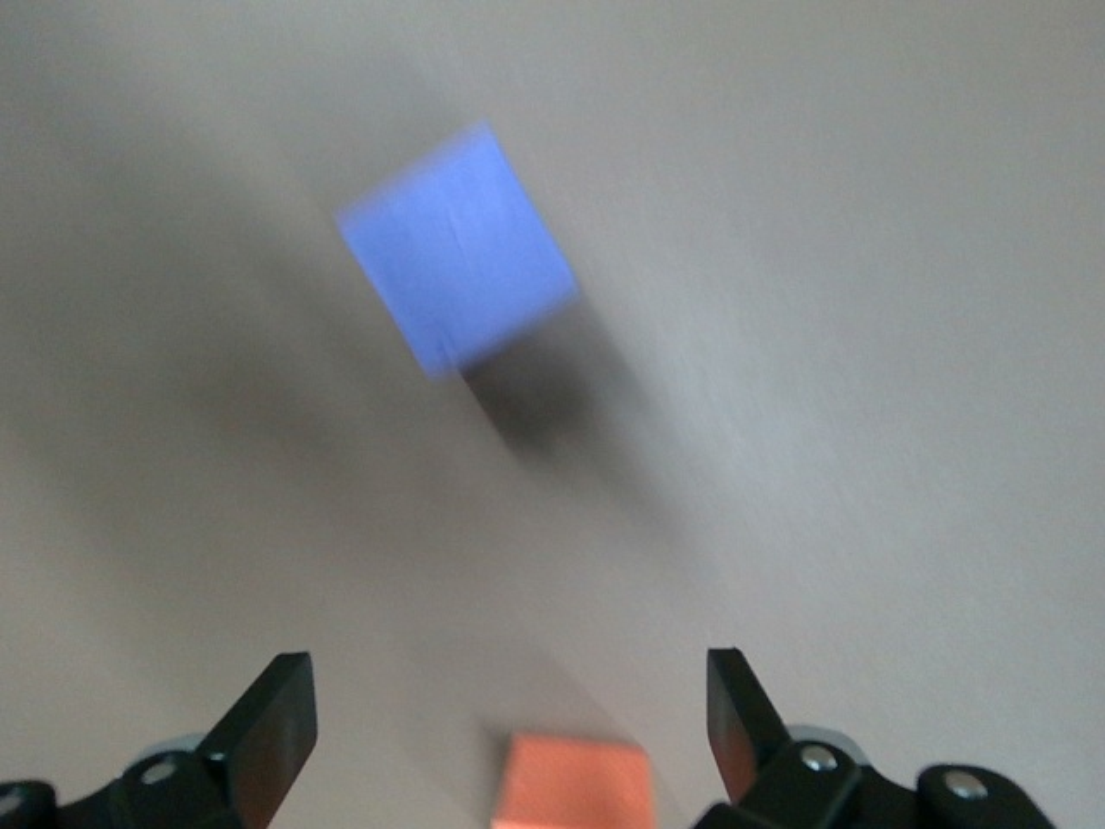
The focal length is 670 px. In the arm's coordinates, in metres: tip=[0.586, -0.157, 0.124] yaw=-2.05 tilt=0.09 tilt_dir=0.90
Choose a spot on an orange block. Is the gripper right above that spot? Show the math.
Orange block: pixel (561, 784)
Going straight down, the gripper lands at: (554, 523)
Gap right in the picture ≈ 0.003 m
Gap up in the picture ≈ -0.100 m
Picture right, in the arm's axes = (cos(yaw), sin(yaw)) = (cos(-2.05), sin(-2.05)) = (-0.461, -0.887)
Picture up, in the arm's axes = (-sin(yaw), cos(yaw)) = (0.887, -0.461)
Move = gap right × picture right + gap up × picture up = 0.003 × (-0.461, -0.887) + (-0.100) × (0.887, -0.461) = (-0.090, 0.043) m
New position = tip + move = (0.586, -0.157) + (-0.090, 0.043) = (0.496, -0.114) m
Length of the move = √((-0.090)² + 0.043²) = 0.100 m
Lined up (within 0.02 m)? 0.100 ≥ 0.02, so no
